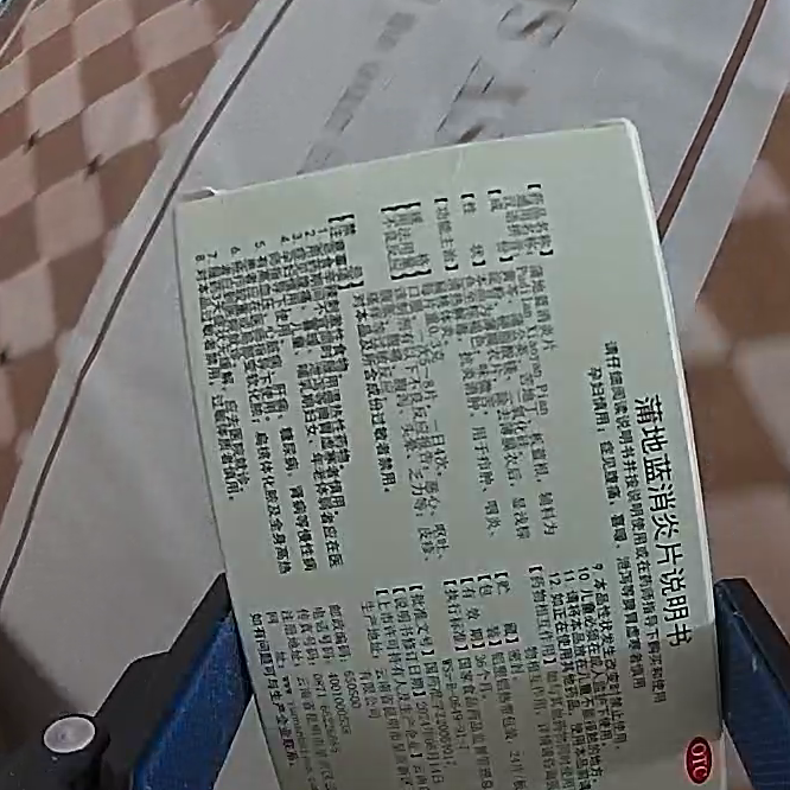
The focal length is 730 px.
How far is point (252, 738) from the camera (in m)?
0.255
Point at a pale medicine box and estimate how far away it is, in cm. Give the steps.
Pixel: (452, 494)
Opposite edges: (231, 581), (699, 501)
Apparent size = √((699 - 231)² + (581 - 501)²) = 475 px
Physical size ≈ 6.9 cm
Depth = focal length · physical size / apparent size = 730 · 6.9 / 475 = 10.6 cm
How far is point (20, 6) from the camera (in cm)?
43.0
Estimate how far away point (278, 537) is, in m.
0.101
